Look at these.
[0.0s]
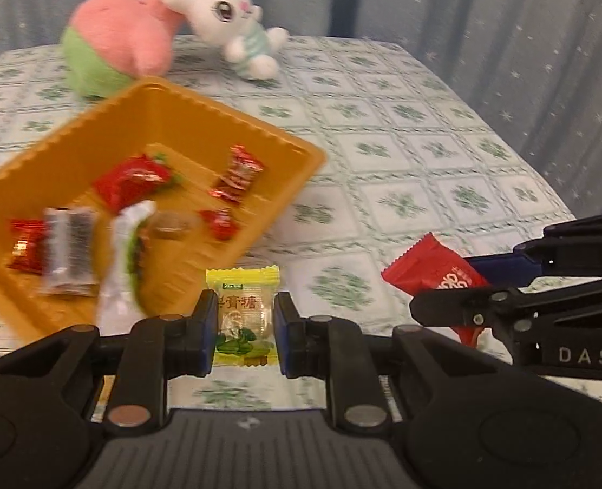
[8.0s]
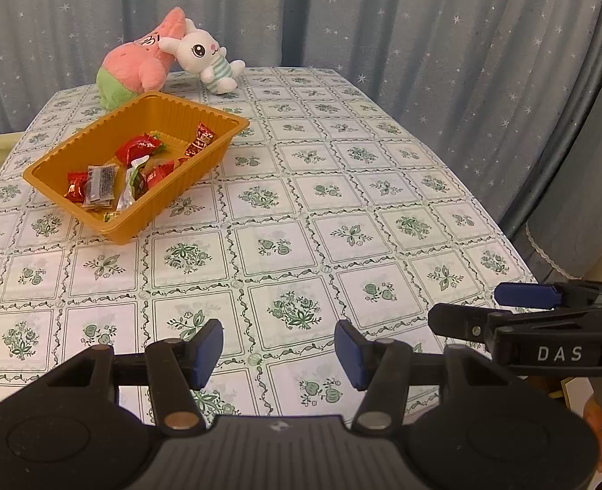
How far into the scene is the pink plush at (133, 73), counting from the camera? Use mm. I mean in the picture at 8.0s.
~495 mm.
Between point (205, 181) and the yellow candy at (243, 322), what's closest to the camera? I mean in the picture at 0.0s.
The yellow candy at (243, 322).
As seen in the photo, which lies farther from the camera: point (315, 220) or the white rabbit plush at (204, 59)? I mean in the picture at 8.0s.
The white rabbit plush at (204, 59).
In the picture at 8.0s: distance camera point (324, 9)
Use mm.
~763 mm.
